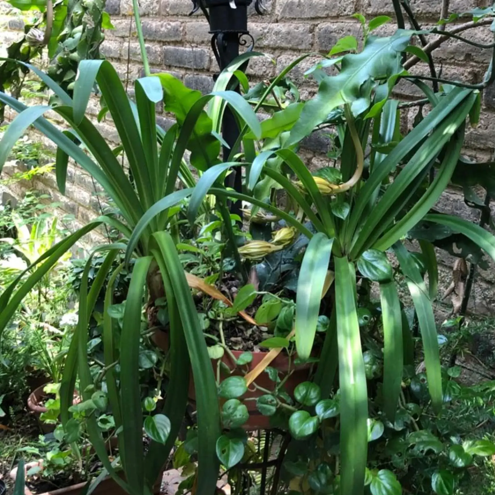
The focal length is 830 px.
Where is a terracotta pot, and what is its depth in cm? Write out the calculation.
Location: (260, 380)
Endpoints: (152, 338), (294, 389)
Apparent size = sqrt((294 - 152)^2 + (389 - 338)^2) = 151 px
True size ≈ 28.2 cm
Depth = focal length * true size / apparent size = 830 * 28.2 / 151 = 155.0 cm
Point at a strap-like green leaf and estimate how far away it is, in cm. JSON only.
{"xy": [199, 372], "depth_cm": 144.0}
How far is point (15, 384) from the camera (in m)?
2.779
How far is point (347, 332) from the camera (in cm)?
142.7
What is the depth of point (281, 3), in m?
2.619
